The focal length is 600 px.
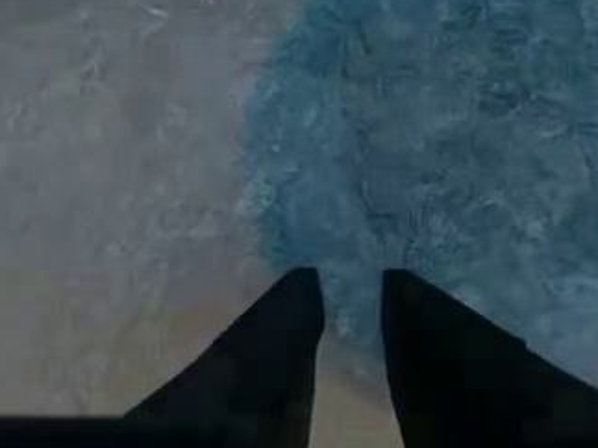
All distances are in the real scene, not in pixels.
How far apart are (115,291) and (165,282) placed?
18 mm

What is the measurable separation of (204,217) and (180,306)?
0.107 feet

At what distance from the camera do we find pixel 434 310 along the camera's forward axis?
8.6cm

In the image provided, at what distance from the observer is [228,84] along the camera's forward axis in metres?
0.218

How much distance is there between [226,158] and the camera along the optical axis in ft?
0.713

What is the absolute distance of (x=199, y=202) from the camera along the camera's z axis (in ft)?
0.710

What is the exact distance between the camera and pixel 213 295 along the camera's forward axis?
216 millimetres

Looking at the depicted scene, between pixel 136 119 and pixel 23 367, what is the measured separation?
0.318 ft

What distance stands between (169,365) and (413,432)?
0.144m

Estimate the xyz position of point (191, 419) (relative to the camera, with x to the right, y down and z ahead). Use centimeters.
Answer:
(-1.0, 1.8, 5.6)

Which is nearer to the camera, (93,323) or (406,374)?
(406,374)

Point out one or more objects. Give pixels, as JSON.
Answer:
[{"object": "wrapped mug", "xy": [482, 134]}]

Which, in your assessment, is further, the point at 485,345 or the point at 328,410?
the point at 328,410

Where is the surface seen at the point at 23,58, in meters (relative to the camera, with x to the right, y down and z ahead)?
(-0.102, -0.061, 0.215)

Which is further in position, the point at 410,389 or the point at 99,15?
the point at 99,15

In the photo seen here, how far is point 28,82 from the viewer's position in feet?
0.706

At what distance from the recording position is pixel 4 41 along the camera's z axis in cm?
21.5

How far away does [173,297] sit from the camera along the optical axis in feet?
0.706
